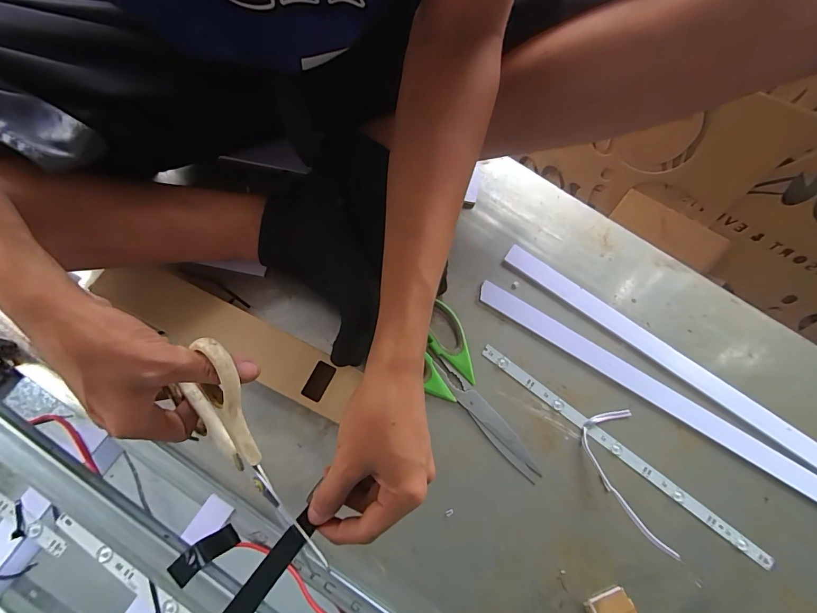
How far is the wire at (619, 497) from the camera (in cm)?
41.1
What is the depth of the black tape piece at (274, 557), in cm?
25.2
